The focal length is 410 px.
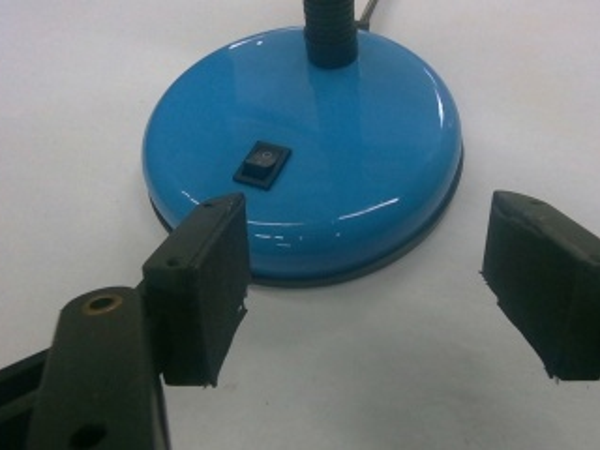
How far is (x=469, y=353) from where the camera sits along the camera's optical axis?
135 mm

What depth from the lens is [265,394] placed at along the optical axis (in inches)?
5.39

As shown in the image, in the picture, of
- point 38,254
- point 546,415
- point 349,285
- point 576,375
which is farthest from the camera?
point 38,254

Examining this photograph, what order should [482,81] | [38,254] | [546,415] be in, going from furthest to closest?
[482,81] → [38,254] → [546,415]

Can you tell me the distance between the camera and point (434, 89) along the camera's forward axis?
177 millimetres

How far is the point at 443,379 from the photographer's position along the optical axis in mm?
132

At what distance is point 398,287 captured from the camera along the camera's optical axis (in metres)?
0.15

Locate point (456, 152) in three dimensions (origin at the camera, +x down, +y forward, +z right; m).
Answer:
(-0.030, 0.162, 0.064)

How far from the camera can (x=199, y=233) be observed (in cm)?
8.3

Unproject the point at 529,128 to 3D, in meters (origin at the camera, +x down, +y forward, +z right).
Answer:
(-0.048, 0.190, 0.113)

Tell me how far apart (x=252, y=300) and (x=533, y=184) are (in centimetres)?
13.1

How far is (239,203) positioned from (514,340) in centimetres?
10.7

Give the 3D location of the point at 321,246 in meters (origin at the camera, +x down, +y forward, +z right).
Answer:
(0.008, 0.145, 0.008)

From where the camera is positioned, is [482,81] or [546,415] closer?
[546,415]

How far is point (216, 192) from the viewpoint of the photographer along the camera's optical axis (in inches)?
6.16

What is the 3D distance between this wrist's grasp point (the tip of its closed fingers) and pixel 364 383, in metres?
0.05

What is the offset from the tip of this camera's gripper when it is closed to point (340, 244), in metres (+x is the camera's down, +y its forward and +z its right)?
(-0.001, 0.034, -0.005)

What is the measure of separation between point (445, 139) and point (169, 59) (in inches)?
6.95

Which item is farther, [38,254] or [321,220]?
[38,254]

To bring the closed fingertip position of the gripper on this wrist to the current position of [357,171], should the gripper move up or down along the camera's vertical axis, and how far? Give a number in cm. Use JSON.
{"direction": "up", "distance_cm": 2.9}

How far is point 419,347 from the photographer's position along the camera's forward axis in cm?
13.9

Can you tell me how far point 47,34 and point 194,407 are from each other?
0.27m

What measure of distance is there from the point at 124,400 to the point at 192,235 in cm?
3.6

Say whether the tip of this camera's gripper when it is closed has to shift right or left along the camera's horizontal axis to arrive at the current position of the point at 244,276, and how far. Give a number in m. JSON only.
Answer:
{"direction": "left", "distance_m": 0.032}

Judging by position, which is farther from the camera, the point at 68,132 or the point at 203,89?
the point at 68,132

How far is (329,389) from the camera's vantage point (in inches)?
5.32
